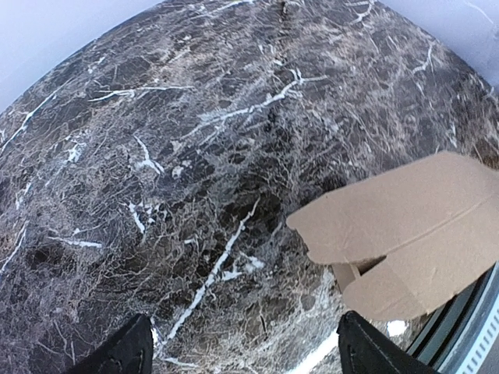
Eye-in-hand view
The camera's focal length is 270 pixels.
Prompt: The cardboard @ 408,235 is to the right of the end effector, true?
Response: yes

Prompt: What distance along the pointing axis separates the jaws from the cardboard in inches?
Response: 2.9

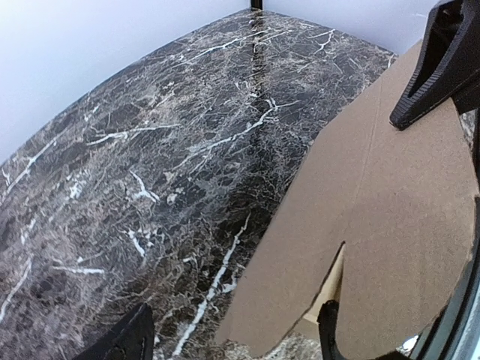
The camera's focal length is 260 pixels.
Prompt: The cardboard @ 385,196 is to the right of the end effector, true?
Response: yes

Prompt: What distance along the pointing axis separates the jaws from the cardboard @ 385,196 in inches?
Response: 0.3

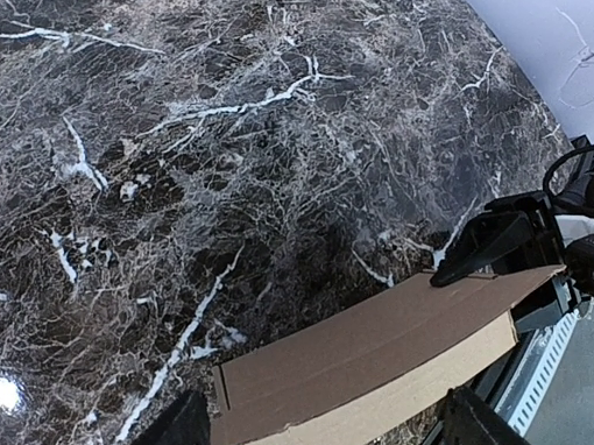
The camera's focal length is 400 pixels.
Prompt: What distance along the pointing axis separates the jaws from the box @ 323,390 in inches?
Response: 2.7

